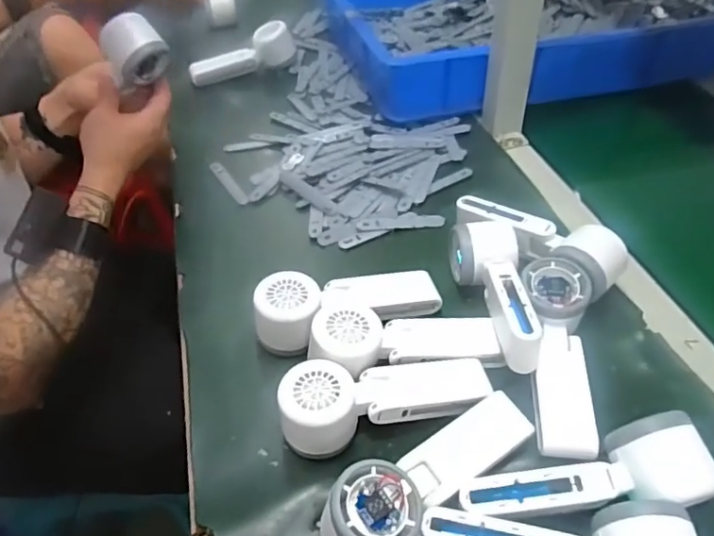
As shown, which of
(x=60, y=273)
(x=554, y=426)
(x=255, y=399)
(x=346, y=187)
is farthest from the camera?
(x=346, y=187)

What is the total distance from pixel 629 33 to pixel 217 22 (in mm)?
675

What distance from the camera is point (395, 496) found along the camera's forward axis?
0.357 m

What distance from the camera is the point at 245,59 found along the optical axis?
34.25 inches

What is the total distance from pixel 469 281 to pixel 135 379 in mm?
465

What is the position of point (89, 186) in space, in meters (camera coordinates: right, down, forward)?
(-0.280, -0.085, 0.589)

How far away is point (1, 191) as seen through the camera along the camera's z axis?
627 mm

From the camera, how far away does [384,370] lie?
44.9 cm

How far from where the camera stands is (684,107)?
2.736ft

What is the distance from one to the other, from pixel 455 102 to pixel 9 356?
57.7 cm

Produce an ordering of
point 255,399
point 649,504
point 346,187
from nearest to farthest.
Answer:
point 649,504 < point 255,399 < point 346,187

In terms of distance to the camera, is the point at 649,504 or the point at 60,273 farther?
the point at 60,273

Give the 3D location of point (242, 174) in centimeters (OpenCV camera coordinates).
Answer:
(-13.9, -11.4, 68.5)

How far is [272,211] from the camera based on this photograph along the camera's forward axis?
64.0 cm

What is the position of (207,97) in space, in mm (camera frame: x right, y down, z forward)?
(-225, -257, 849)

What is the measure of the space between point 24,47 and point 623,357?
0.902m

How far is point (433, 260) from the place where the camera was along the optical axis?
0.578 meters

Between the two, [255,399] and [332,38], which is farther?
[332,38]

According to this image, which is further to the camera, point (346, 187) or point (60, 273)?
point (346, 187)

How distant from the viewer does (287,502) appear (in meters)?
0.405

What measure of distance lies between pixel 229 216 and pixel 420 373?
30.5 cm

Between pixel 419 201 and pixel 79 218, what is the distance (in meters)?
0.360

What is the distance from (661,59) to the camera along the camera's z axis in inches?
30.77
